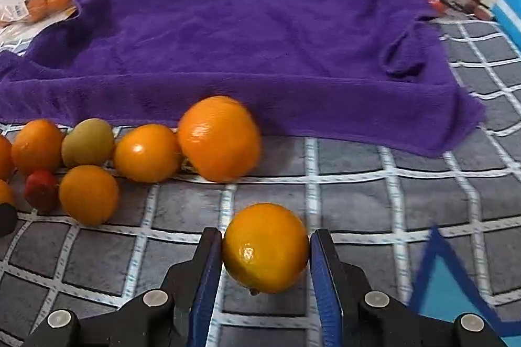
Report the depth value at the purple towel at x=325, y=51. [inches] 9.2 inches
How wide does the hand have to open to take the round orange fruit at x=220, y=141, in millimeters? 37 millimeters
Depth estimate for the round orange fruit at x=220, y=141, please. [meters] 0.150 meters
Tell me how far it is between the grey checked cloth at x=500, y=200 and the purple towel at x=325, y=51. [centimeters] 16.1 centimeters
